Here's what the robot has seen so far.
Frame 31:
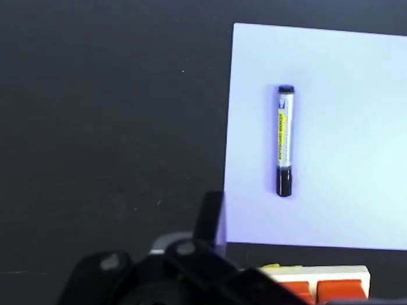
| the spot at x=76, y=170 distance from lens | 0.512 m. |
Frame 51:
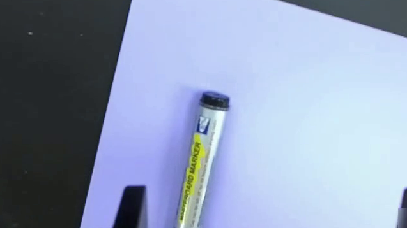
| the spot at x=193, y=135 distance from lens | 0.278 m. |
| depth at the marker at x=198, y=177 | 0.278 m. |
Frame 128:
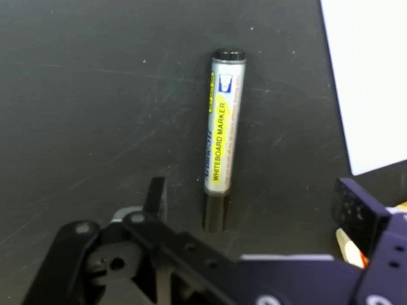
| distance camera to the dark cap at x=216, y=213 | 0.223 m. |
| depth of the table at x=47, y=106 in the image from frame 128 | 0.193 m. |
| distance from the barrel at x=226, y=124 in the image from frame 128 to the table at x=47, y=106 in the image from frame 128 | 0.112 m. |
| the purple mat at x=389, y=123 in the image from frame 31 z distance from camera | 0.462 m. |
